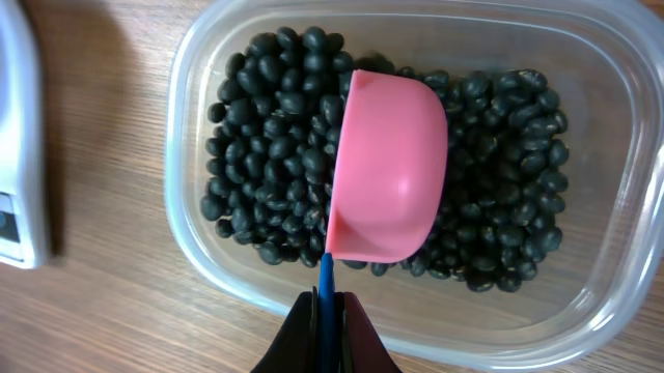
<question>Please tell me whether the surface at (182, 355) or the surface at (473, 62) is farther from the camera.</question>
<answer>the surface at (182, 355)</answer>
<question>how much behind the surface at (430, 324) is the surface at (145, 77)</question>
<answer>about 0.033 metres</answer>
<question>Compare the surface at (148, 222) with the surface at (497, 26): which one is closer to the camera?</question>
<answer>the surface at (497, 26)</answer>
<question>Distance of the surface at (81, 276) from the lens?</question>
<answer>about 0.261 metres</answer>
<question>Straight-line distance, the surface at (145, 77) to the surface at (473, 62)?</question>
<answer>about 0.198 metres</answer>
